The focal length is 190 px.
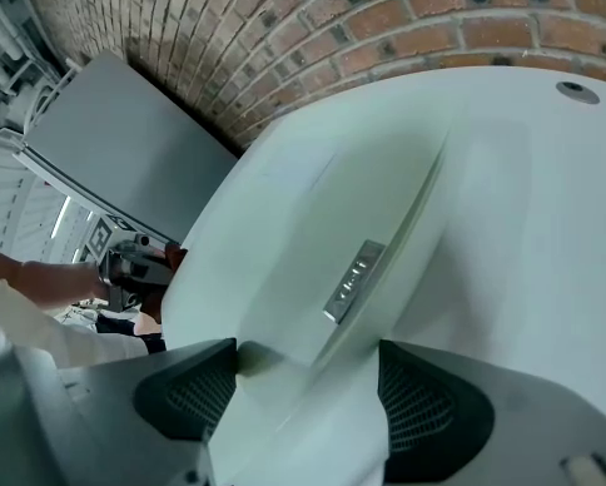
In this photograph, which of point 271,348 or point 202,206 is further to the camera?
point 202,206

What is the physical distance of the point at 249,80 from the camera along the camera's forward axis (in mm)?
468

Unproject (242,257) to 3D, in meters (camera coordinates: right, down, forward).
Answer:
(-0.045, 0.011, 0.138)

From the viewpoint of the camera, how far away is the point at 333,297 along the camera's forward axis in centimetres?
7.9

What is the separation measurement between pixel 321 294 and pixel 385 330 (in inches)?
2.40

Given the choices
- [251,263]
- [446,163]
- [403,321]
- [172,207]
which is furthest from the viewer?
[172,207]

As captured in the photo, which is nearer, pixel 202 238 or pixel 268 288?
pixel 268 288

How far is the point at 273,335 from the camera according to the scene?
0.288 ft

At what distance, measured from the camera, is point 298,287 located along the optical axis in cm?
9.2

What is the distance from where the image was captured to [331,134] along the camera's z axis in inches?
4.92

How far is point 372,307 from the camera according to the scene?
2.87 inches

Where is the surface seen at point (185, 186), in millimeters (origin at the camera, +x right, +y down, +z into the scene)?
(-522, -258, 759)

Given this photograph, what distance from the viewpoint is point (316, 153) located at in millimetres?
124

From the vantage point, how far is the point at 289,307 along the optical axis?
0.295 ft

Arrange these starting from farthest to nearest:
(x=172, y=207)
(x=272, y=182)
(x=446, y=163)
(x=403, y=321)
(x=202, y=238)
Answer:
1. (x=172, y=207)
2. (x=202, y=238)
3. (x=272, y=182)
4. (x=403, y=321)
5. (x=446, y=163)

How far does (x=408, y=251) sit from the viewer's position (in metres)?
0.08

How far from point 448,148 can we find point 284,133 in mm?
197

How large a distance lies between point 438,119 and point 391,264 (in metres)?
0.10

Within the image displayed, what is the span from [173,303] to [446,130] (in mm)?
284

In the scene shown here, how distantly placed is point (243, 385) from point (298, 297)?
60 mm

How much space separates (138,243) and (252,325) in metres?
0.31

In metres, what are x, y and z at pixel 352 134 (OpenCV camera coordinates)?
(0.032, -0.072, 0.114)

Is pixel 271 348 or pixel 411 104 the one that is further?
pixel 411 104
